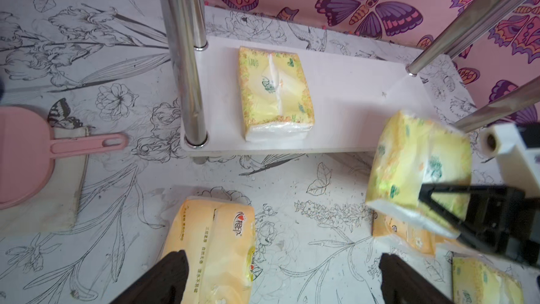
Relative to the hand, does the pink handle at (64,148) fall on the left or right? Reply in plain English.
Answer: The side of the gripper that the pink handle is on is the left.
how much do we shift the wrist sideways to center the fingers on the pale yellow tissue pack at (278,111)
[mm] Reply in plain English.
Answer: Measured sideways from the fingers, the position of the pale yellow tissue pack at (278,111) is 8 mm left.
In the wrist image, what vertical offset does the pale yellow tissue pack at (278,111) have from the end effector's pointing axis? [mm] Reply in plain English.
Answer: In the gripper's frame, the pale yellow tissue pack at (278,111)'s up/down displacement from the approach line is 6 mm up.
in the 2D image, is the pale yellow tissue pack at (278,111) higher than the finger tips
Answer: Yes.
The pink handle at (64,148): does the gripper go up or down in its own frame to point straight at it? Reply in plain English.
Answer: To aim directly at the pink handle at (64,148), the end effector must shift, in its own frame, down.
